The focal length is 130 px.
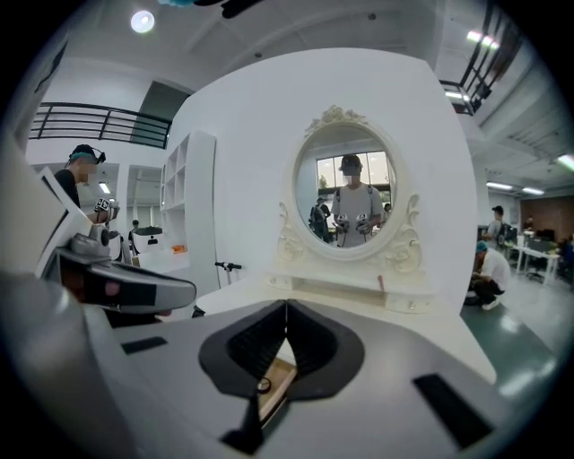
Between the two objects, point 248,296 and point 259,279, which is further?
point 259,279

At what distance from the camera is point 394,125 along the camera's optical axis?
0.393m

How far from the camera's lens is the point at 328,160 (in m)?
0.588

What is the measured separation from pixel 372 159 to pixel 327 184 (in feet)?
0.755

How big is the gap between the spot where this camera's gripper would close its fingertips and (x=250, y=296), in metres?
0.523

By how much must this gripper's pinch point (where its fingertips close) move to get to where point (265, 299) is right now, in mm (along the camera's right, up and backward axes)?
(-89, -231, -415)

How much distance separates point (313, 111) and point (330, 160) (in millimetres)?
290

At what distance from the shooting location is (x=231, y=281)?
3.405 feet

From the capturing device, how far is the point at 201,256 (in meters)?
1.018

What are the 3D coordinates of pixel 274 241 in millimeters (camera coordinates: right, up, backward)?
(-76, -59, -774)

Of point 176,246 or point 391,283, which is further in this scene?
point 176,246

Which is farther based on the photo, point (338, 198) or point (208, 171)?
point (208, 171)

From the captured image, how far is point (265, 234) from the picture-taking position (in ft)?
2.655

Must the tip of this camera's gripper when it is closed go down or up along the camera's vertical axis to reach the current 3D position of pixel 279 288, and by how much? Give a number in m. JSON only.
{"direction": "down", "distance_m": 0.213}

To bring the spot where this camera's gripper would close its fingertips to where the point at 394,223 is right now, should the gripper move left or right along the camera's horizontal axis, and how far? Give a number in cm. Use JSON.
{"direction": "right", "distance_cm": 41.8}

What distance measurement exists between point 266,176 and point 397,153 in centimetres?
66.4

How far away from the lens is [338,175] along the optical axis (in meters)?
0.577

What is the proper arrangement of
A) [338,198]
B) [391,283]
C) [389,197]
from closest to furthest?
1. [391,283]
2. [389,197]
3. [338,198]

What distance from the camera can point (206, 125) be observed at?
1145 millimetres

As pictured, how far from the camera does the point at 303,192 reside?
662mm

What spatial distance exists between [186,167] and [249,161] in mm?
550

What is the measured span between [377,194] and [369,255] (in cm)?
25.7

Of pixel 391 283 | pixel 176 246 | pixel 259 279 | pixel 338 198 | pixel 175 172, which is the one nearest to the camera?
pixel 391 283

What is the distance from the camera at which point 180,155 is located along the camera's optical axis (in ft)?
3.228

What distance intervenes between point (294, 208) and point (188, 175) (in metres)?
0.916

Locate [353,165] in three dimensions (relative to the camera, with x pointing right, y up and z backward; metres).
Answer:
(0.294, 0.295, -0.536)

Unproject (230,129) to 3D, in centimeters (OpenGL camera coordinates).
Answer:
(-48.2, 86.1, -93.6)
